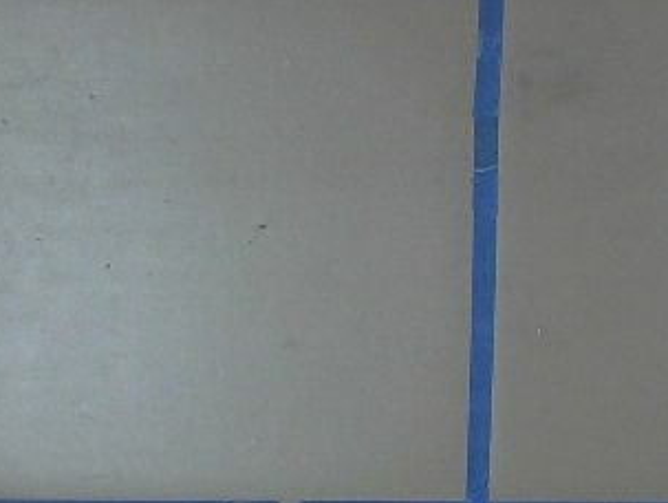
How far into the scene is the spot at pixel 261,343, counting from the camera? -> 453 mm
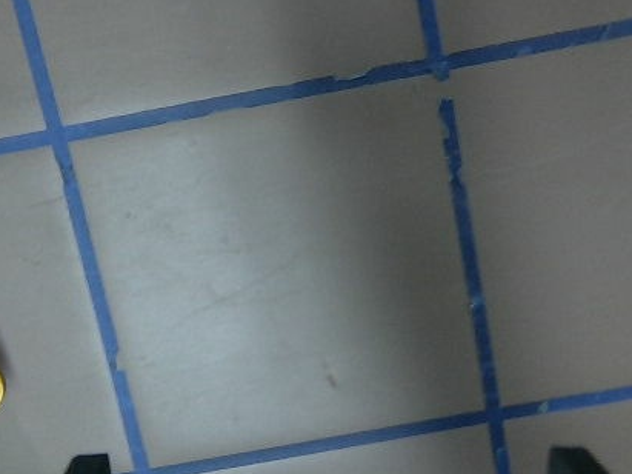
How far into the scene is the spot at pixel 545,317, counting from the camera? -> 485 mm
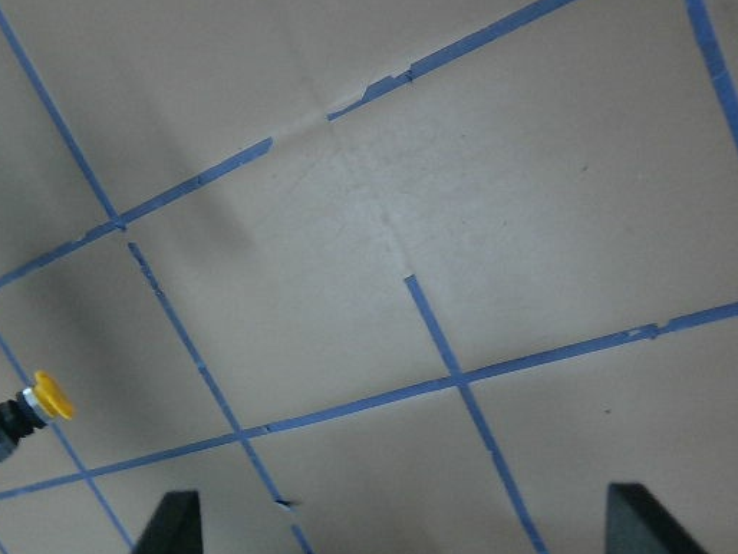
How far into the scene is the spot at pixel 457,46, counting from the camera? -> 457 mm
